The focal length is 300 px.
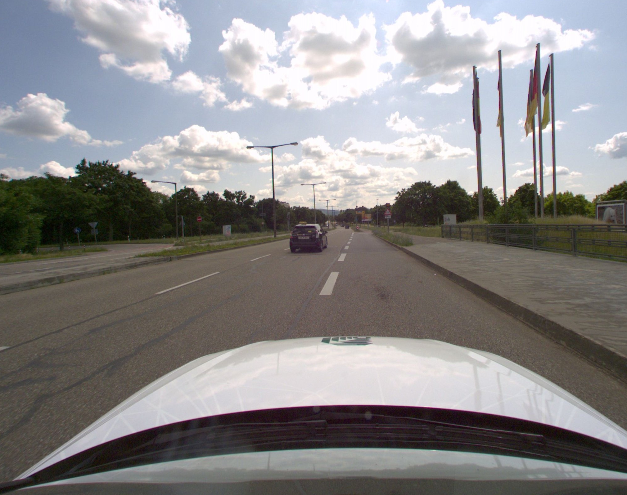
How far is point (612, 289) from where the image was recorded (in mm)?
4950

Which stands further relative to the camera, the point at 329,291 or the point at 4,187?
the point at 4,187

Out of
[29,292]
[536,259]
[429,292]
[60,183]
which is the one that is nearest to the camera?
[429,292]

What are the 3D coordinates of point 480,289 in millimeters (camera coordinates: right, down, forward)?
(3529, 876, 6126)

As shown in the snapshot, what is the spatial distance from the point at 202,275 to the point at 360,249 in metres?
10.5

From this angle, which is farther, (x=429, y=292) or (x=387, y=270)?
(x=387, y=270)

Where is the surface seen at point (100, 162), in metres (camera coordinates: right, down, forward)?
(-36.69, -14.80, 55.12)

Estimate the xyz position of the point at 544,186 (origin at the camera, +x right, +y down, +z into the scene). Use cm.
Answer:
(2459, -633, 2925)

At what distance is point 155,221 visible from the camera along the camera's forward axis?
239 feet

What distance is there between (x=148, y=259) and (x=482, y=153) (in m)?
39.1

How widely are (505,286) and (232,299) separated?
18.0 ft

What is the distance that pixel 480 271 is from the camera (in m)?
7.60

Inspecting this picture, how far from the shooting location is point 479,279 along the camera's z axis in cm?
658

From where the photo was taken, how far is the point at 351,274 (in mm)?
8994

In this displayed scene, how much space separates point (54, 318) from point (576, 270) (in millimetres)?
10619

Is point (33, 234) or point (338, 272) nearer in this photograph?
point (338, 272)

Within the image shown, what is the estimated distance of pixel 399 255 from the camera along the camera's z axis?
14.0 meters

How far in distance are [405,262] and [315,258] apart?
380 cm

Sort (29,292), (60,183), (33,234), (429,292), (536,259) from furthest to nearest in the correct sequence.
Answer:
1. (60,183)
2. (33,234)
3. (536,259)
4. (29,292)
5. (429,292)

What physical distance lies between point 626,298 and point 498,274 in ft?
8.93

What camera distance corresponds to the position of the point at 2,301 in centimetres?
695

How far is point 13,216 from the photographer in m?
27.6

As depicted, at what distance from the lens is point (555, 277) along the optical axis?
6172 mm
